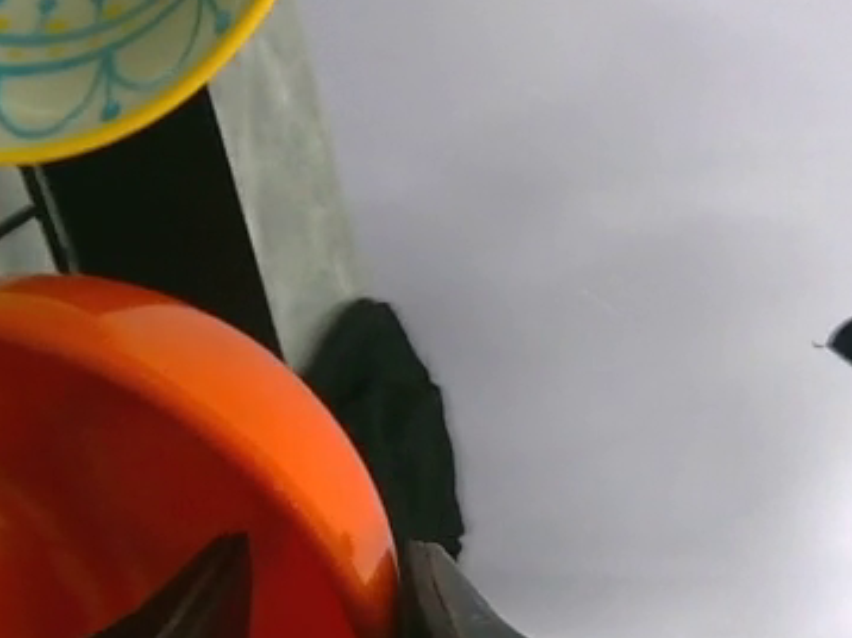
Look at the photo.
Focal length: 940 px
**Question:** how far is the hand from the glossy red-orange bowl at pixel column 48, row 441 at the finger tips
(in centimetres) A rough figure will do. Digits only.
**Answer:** 6

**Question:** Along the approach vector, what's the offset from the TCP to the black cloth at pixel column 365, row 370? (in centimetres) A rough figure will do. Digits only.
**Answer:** 27

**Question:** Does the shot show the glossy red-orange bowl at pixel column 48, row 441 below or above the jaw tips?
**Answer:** above

